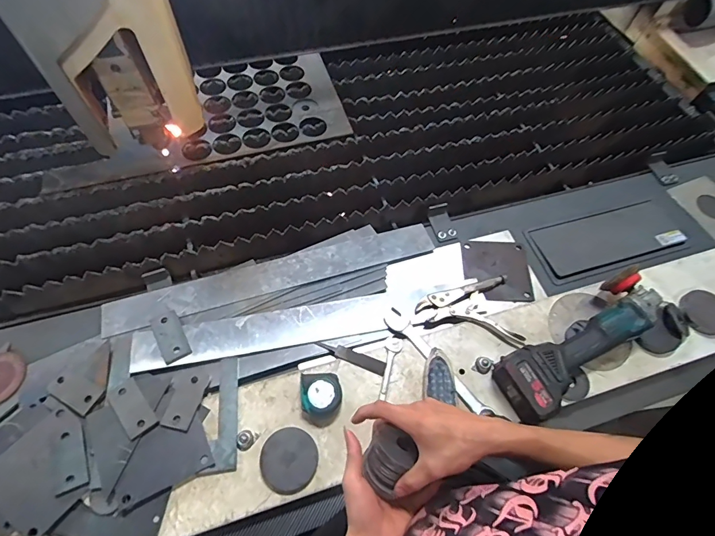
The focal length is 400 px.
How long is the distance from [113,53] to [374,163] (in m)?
0.604

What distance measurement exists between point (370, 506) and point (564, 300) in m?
0.598

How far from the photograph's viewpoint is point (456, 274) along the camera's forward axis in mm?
901

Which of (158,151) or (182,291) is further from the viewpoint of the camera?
(158,151)

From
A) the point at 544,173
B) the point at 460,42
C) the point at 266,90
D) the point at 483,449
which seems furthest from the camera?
the point at 460,42

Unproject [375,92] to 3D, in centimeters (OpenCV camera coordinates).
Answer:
(5.4, -52.3, 119.1)

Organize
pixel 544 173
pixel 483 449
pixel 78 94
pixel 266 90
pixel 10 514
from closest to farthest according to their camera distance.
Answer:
pixel 483 449 < pixel 10 514 < pixel 78 94 < pixel 544 173 < pixel 266 90

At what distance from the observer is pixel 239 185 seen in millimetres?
1000

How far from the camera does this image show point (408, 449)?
0.497 m

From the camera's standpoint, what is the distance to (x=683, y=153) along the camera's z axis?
1048mm

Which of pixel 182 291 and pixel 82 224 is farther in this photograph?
pixel 82 224

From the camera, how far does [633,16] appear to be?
4.131 ft

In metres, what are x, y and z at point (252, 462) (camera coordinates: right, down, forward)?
(-0.182, 0.337, 0.693)

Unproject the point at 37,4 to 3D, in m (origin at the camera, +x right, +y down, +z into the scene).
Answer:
(-0.493, -0.406, 0.618)

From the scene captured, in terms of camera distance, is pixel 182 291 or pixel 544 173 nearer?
pixel 182 291

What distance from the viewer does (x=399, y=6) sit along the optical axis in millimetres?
1058

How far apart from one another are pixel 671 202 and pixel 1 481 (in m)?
1.469

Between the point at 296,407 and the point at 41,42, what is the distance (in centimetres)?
75.3

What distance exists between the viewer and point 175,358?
765 millimetres

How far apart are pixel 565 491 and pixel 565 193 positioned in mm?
859

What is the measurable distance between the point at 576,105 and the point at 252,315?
106.5cm

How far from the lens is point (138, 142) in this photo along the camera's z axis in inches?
38.62

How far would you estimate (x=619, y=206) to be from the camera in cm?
99.1
